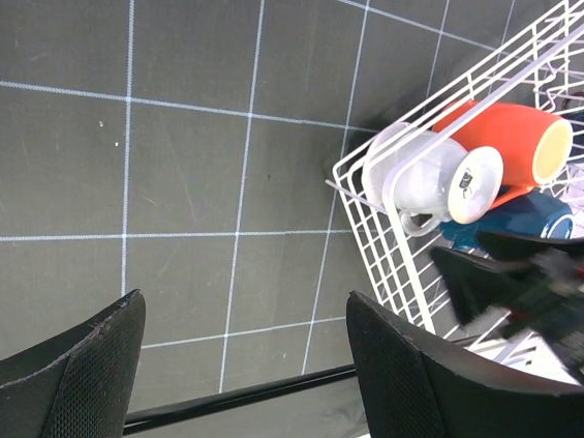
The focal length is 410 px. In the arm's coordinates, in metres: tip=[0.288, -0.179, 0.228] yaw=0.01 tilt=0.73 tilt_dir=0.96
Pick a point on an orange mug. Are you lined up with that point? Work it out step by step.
Orange mug: pixel (532, 139)
Going straight down, the gripper lands at: (125, 201)
Offset right in the picture ~ 0.319 m
Offset up in the picture ~ 0.052 m
Picture right, in the arm's axes = (cos(yaw), sin(yaw)) = (cos(0.01), sin(0.01)) = (1.000, 0.010)
Picture up, in the arm's axes = (-sin(yaw), cos(yaw)) = (-0.010, 1.000)
Move = offset right * picture right + offset up * picture up = 0.319 * (1.000, 0.010) + 0.052 * (-0.010, 1.000) = (0.318, 0.055) m
Goal = tip + move = (0.288, -0.179) + (0.318, 0.055) = (0.606, -0.124) m
Distance to move = sqrt(0.318**2 + 0.055**2) = 0.323 m
Lined up (within 0.02 m)? 0.323 >= 0.02, so no
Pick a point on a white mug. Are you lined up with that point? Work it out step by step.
White mug: pixel (454, 183)
Going straight down, the gripper lands at: (125, 201)
Offset right in the picture ~ 0.234 m
Offset up in the picture ~ 0.018 m
Picture right, in the arm's axes = (cos(yaw), sin(yaw)) = (cos(0.01), sin(0.01)) = (1.000, 0.010)
Picture up, in the arm's axes = (-sin(yaw), cos(yaw)) = (-0.010, 1.000)
Move = offset right * picture right + offset up * picture up = 0.234 * (1.000, 0.010) + 0.018 * (-0.010, 1.000) = (0.234, 0.020) m
Goal = tip + move = (0.288, -0.179) + (0.234, 0.020) = (0.522, -0.159) m
Distance to move = sqrt(0.234**2 + 0.020**2) = 0.235 m
Lined up (within 0.02 m)? 0.235 >= 0.02, so no
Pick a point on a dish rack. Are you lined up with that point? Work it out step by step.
Dish rack: pixel (532, 69)
Going straight down, the gripper lands at: (125, 201)
Offset right in the picture ~ 0.336 m
Offset up in the picture ~ 0.110 m
Picture right, in the arm's axes = (cos(yaw), sin(yaw)) = (cos(0.01), sin(0.01)) = (1.000, 0.010)
Picture up, in the arm's axes = (-sin(yaw), cos(yaw)) = (-0.010, 1.000)
Move = offset right * picture right + offset up * picture up = 0.336 * (1.000, 0.010) + 0.110 * (-0.010, 1.000) = (0.335, 0.113) m
Goal = tip + move = (0.288, -0.179) + (0.335, 0.113) = (0.623, -0.066) m
Distance to move = sqrt(0.335**2 + 0.113**2) = 0.354 m
Lined up (within 0.02 m)? 0.354 >= 0.02, so no
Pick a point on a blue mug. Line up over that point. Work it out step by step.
Blue mug: pixel (534, 214)
Going straight down, the gripper lands at: (125, 201)
Offset right in the picture ~ 0.362 m
Offset up in the picture ~ -0.020 m
Picture right, in the arm's axes = (cos(yaw), sin(yaw)) = (cos(0.01), sin(0.01)) = (1.000, 0.010)
Picture up, in the arm's axes = (-sin(yaw), cos(yaw)) = (-0.010, 1.000)
Move = offset right * picture right + offset up * picture up = 0.362 * (1.000, 0.010) + (-0.020) * (-0.010, 1.000) = (0.362, -0.016) m
Goal = tip + move = (0.288, -0.179) + (0.362, -0.016) = (0.650, -0.195) m
Distance to move = sqrt(0.362**2 + (-0.016)**2) = 0.362 m
Lined up already (within 0.02 m)? 0.362 >= 0.02, so no
